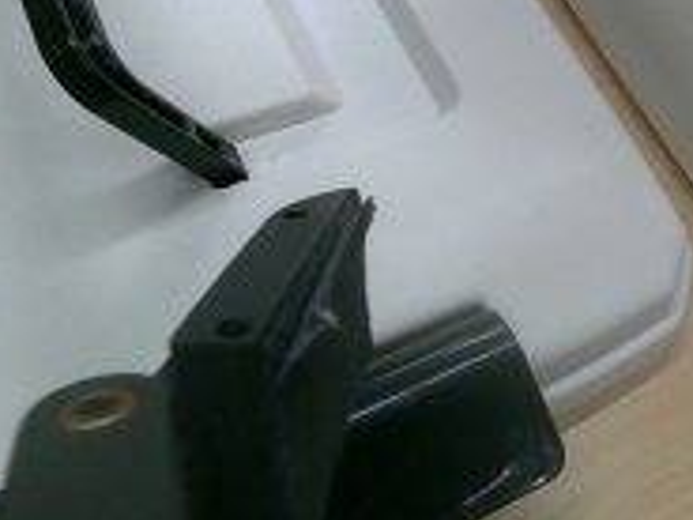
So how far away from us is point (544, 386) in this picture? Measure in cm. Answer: ~16.5 centimetres
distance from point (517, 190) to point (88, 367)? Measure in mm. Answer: ~91 millimetres
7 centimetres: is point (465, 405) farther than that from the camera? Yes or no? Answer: yes
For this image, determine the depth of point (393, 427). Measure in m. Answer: ~0.143 metres
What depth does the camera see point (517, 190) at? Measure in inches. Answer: ~7.0 inches
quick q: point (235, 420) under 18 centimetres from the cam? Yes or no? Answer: yes
